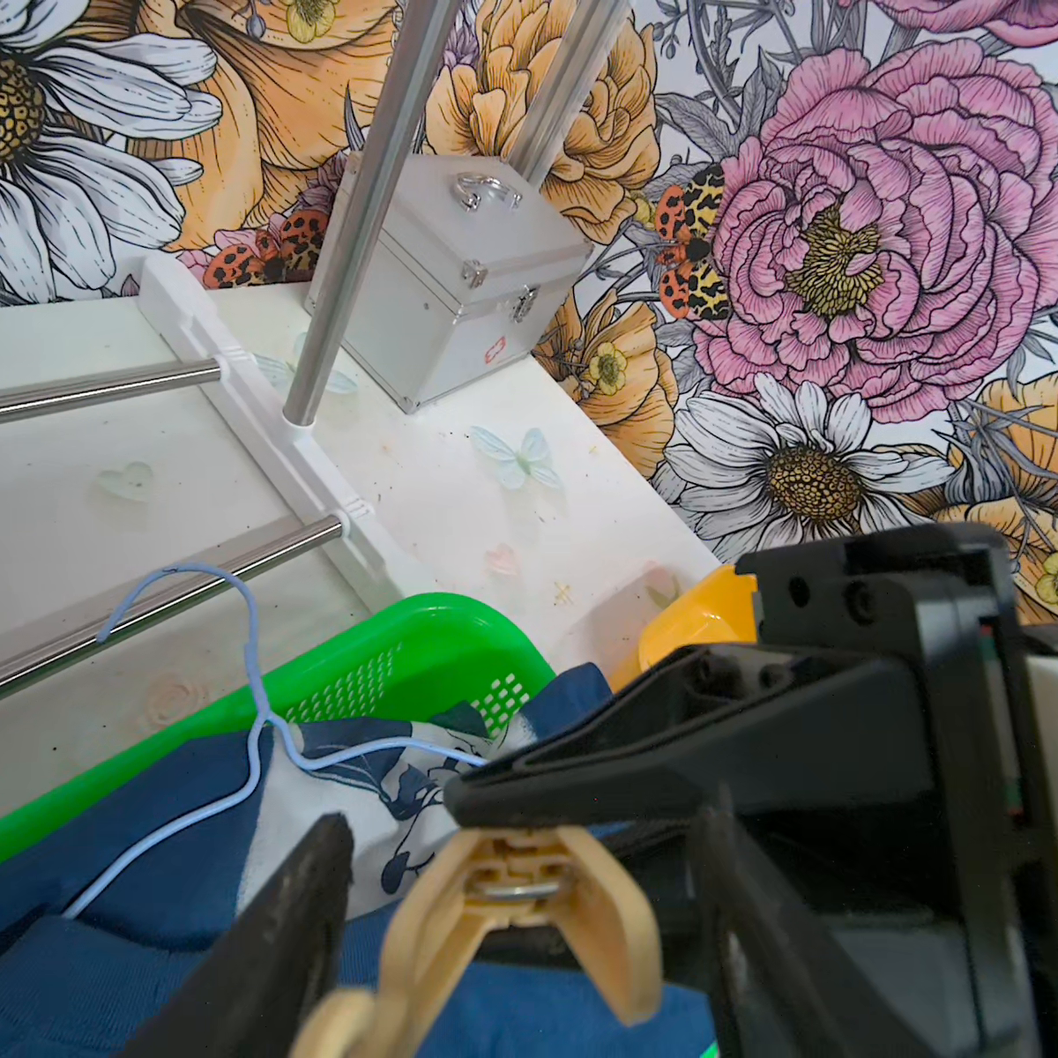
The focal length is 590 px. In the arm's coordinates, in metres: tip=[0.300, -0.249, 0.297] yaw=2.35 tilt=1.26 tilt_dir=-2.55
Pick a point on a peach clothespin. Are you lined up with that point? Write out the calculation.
Peach clothespin: pixel (518, 884)
Going straight down, the gripper lands at: (509, 860)
Error right in the image ≈ 0.002 m
Error up in the image ≈ -0.004 m
Image right, in the arm's axes = (cos(yaw), sin(yaw)) = (cos(2.35), sin(2.35)) = (-0.703, 0.711)
Image up, in the arm's axes = (-sin(yaw), cos(yaw)) = (-0.711, -0.703)
Move = error right × image right + error up × image up = 0.002 × (-0.703, 0.711) + (-0.004) × (-0.711, -0.703) = (0.001, 0.004) m
Goal = tip + move = (0.300, -0.249) + (0.001, 0.004) = (0.301, -0.245) m
Distance to move = √(0.001² + 0.004²) = 0.004 m
Lined up (within 0.02 m)? 0.004 < 0.02, so yes
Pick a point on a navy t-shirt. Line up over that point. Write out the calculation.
Navy t-shirt: pixel (115, 970)
Going straight down, the gripper lands at: (509, 860)
Error right in the image ≈ -0.052 m
Error up in the image ≈ 0.000 m
Image right, in the arm's axes = (cos(yaw), sin(yaw)) = (cos(2.35), sin(2.35)) = (-0.703, 0.711)
Image up, in the arm's axes = (-sin(yaw), cos(yaw)) = (-0.711, -0.703)
Move = error right × image right + error up × image up = -0.052 × (-0.703, 0.711) + 0.000 × (-0.711, -0.703) = (0.037, -0.037) m
Goal = tip + move = (0.300, -0.249) + (0.037, -0.037) = (0.337, -0.286) m
Distance to move = √(0.037² + (-0.037)²) = 0.052 m
Already lined up (within 0.02 m)? 0.052 ≥ 0.02, so no
